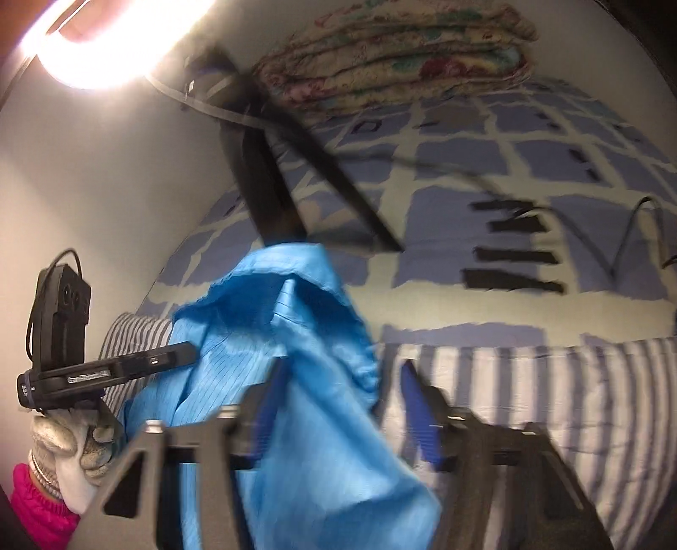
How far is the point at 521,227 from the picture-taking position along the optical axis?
0.592 feet

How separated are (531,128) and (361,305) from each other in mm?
411

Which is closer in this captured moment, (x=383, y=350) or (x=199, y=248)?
(x=383, y=350)

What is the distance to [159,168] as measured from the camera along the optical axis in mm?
406

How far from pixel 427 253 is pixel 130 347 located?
410 millimetres

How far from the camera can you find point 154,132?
368 mm

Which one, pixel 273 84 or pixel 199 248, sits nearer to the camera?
pixel 199 248

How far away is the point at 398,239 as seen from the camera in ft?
0.726

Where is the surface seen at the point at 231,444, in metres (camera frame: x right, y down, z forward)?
(-0.033, 0.047, 0.067)

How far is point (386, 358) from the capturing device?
0.153m

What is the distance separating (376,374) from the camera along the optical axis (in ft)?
0.457

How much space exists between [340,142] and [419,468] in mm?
510

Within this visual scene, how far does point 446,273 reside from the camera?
18.1 centimetres

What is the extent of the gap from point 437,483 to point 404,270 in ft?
0.493

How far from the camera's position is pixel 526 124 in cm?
28.1

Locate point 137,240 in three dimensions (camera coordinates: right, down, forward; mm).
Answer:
(-390, -105, 395)

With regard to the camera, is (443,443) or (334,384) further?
(334,384)
